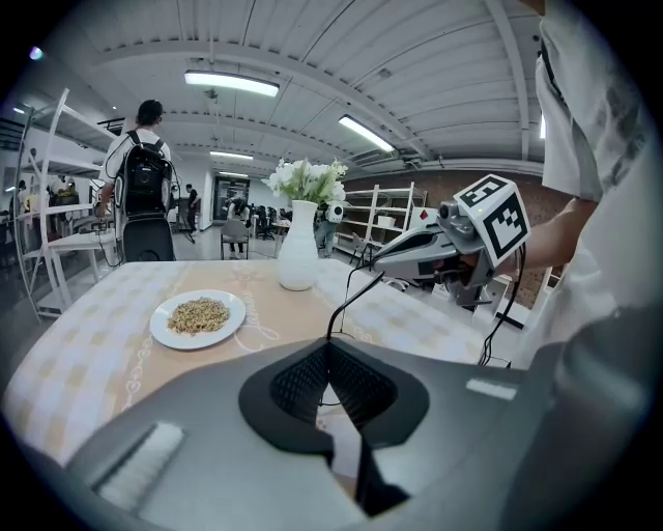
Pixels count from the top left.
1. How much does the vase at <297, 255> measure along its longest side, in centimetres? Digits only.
19.8
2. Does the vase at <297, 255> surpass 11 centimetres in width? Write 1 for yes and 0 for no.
0
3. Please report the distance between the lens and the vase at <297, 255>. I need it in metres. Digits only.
0.334
